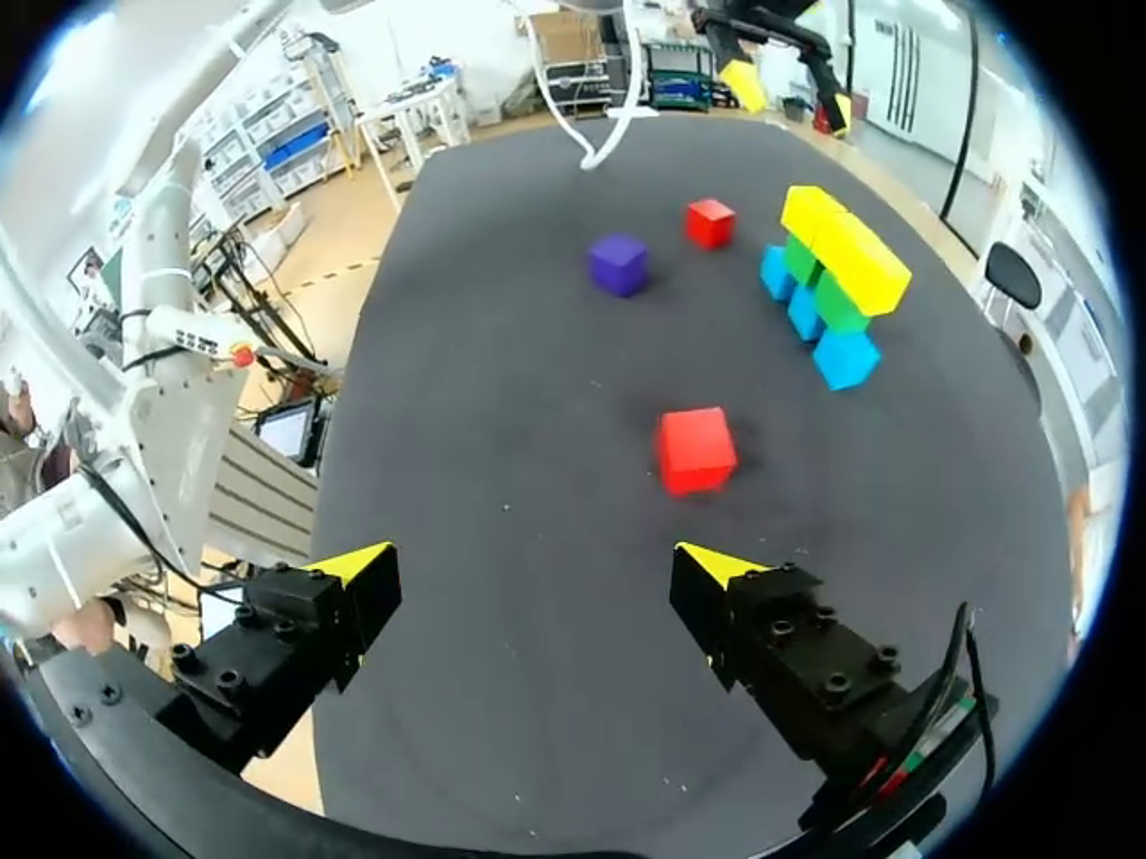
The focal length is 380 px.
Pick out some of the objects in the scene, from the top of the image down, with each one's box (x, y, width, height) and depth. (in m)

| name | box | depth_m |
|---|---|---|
| blue storage bin | [265, 122, 64, 48] | 2.501 |
| yellow block | [781, 186, 66, 63] | 0.166 |
| red cube | [686, 199, 50, 52] | 0.254 |
| purple cube | [589, 234, 59, 63] | 0.231 |
| green cube | [784, 236, 38, 52] | 0.192 |
| blue cube | [761, 245, 36, 57] | 0.226 |
| green cube | [815, 272, 55, 61] | 0.169 |
| blue cube | [788, 283, 37, 59] | 0.208 |
| blue cube | [813, 331, 68, 61] | 0.173 |
| red cube | [657, 408, 81, 88] | 0.156 |
| yellow block | [677, 542, 97, 49] | 0.079 |
| yellow block | [304, 542, 88, 41] | 0.084 |

